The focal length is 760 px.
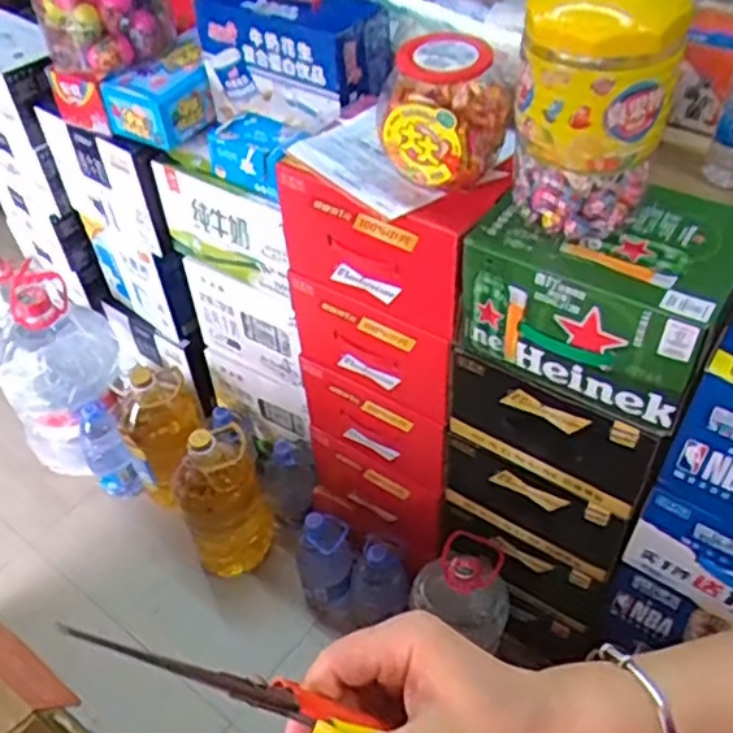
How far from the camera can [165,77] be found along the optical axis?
1.234 metres

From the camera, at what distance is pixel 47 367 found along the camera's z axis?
1553mm

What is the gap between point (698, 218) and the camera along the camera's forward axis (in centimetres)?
82.3

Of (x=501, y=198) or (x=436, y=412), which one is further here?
(x=436, y=412)

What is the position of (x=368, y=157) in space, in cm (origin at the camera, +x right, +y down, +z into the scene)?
(0.3, -27.1, 98.4)

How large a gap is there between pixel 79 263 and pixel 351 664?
58.98 inches

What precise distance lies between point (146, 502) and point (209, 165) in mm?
798

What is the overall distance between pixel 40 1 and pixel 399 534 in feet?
3.530

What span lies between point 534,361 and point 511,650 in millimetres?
737

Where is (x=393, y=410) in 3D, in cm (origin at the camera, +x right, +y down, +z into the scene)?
(4.1, 6.7, 116.5)

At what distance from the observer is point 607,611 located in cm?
117.3

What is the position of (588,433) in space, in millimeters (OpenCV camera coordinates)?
(270, 81, 922)

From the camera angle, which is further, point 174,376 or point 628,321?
point 174,376

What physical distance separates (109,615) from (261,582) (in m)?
0.311

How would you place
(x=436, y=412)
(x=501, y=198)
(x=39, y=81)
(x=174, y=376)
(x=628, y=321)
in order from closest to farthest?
(x=628, y=321)
(x=501, y=198)
(x=436, y=412)
(x=39, y=81)
(x=174, y=376)

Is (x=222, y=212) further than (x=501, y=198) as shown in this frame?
Yes

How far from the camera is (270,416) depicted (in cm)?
154.7

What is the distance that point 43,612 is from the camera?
1.517m

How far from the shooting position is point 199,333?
152.3cm

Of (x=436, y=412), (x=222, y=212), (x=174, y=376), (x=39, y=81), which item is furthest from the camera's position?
(x=174, y=376)

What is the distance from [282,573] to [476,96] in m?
1.040

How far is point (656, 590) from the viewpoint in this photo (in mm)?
1066

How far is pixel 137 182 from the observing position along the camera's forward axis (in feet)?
4.363
